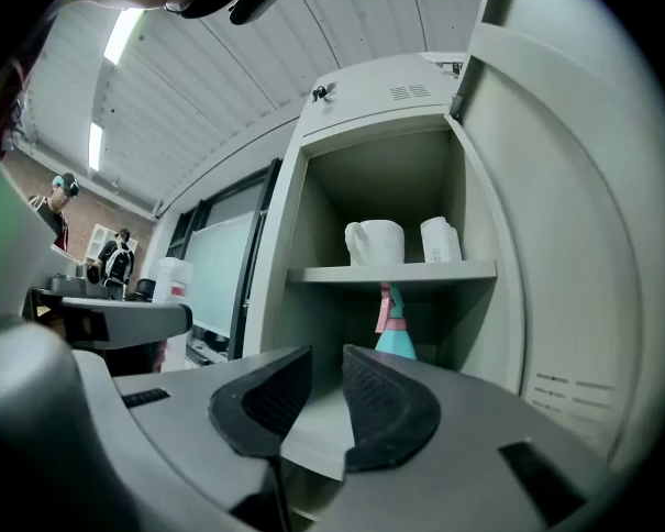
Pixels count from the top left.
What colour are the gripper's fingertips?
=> The gripper's fingertips are black.
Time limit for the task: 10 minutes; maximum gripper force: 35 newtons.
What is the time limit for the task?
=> 10 minutes
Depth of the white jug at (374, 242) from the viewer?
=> 24.4 centimeters.
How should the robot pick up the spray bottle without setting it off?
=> Grip its body, avoiding the trigger.
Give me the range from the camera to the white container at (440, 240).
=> 21.5 centimeters.
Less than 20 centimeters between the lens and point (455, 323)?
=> Nope.
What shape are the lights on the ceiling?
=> The ceiling lights are long, narrow strips.
